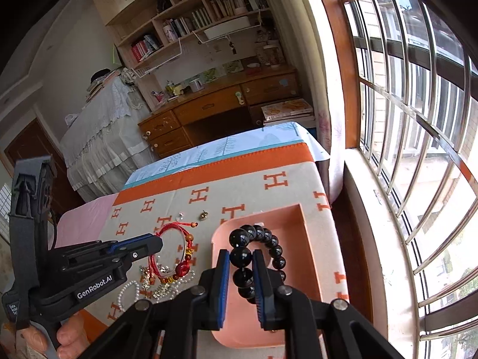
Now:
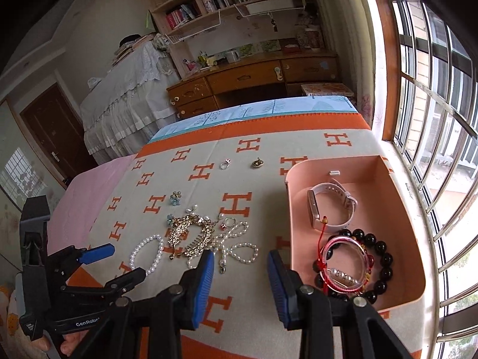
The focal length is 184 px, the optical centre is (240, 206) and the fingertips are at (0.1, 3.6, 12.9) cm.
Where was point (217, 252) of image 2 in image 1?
[174, 295]
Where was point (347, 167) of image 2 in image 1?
[270, 219]
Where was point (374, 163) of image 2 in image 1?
[294, 212]
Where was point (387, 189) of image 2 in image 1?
[305, 237]
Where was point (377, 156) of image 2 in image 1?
[298, 204]
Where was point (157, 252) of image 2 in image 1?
[135, 295]
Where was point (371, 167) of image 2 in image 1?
[294, 215]
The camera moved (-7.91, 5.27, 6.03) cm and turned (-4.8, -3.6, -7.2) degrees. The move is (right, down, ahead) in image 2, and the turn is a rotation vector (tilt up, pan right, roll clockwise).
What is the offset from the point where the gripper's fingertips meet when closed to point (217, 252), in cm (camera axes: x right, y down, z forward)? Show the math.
Match in image 1: (174, 295)
Lens distortion: too large to triangulate
Depth ≈ 22.7 cm
Right of the camera ≈ -2.8 cm
Down from the camera ≈ 5.9 cm
Offset = (right, down, depth) − fingertips = (-2.8, 5.9, 22.7) − (0.1, 3.6, 12.9) = (-2.9, 2.3, 9.8) cm
Between the fingers? no
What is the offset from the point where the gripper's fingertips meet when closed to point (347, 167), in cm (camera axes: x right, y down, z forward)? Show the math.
Match in image 1: (270, 219)
Lens distortion: too large to triangulate
Depth ≈ 20.4 cm
Right of the camera ≈ 13.9 cm
Down from the camera ≈ -5.0 cm
Offset = (right, down, depth) − fingertips = (13.9, -5.0, 20.4) − (0.1, 3.6, 12.9) = (13.8, -8.6, 7.5) cm
Between the fingers? no
